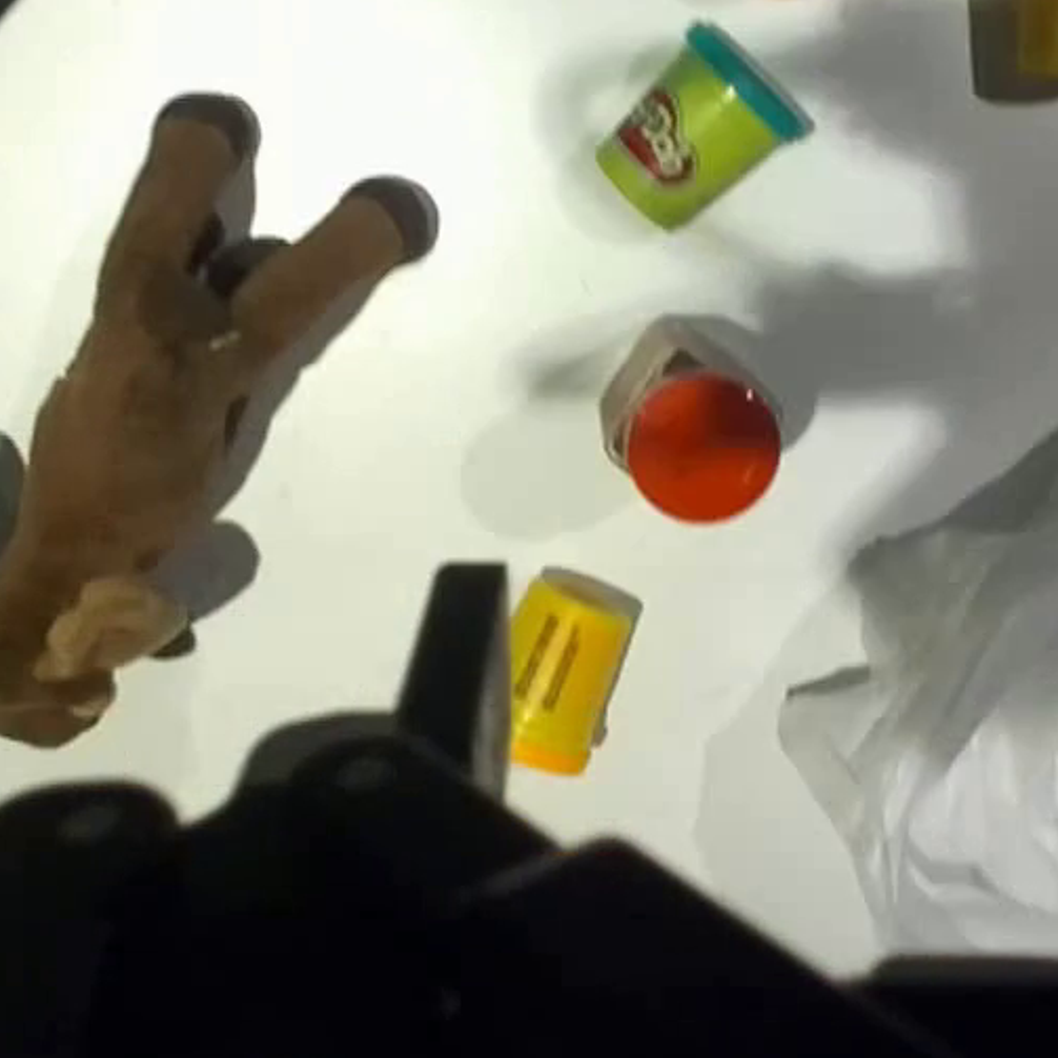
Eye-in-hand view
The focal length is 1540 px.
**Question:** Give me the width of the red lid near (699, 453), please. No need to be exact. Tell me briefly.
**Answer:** Edge to edge, the red lid near (699, 453) spans 4 centimetres.

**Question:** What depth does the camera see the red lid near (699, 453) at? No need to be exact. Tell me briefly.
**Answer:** Looking through the camera, the red lid near (699, 453) is about 44 centimetres away.

